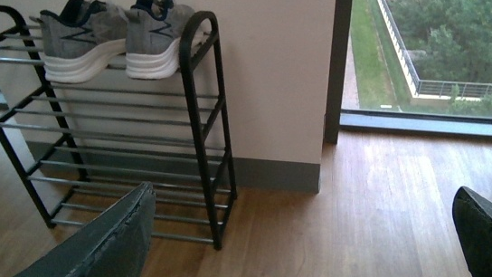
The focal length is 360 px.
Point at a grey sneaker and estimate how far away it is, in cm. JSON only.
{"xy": [82, 37], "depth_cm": 60.0}
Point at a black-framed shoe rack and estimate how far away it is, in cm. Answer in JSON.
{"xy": [85, 169], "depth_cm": 105.4}
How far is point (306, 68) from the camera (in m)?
0.811
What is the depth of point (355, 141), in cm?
128.0
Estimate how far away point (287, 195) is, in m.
1.061
